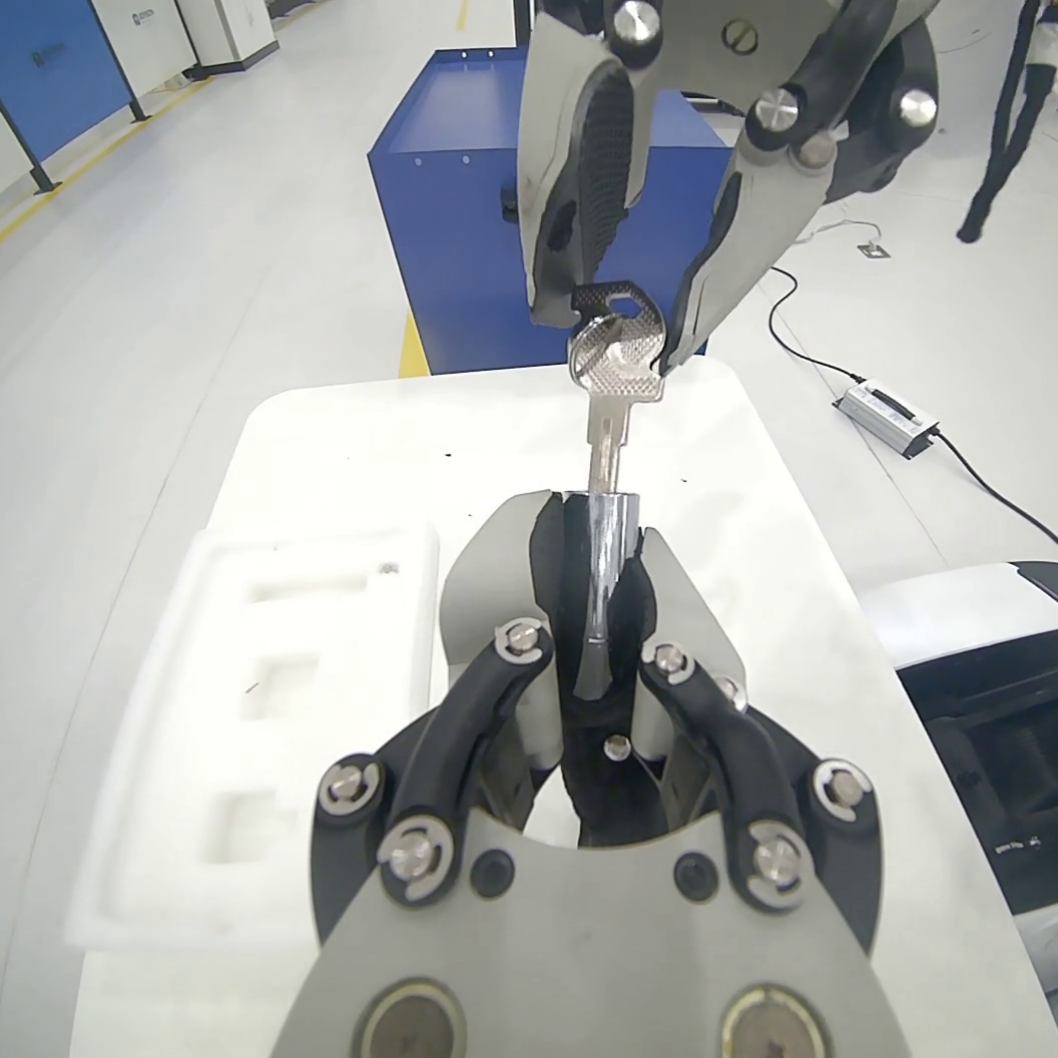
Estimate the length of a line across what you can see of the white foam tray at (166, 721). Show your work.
Actual size ≈ 28.7 cm
Edge pixels: (192, 949), (333, 537)
Size in the image = √((333 − 192)² + (949 − 537)²) = 435 px
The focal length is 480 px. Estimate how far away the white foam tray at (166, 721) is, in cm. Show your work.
Distance from the camera = focal length × actual size / size in the image = 480 × 28.7 / 435 = 31.7 cm
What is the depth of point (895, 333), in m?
1.825
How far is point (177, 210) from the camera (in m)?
2.317
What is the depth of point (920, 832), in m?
0.319
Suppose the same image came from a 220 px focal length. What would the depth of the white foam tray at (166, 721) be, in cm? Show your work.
Distance from the camera = focal length × actual size / size in the image = 220 × 28.7 / 435 = 14.5 cm
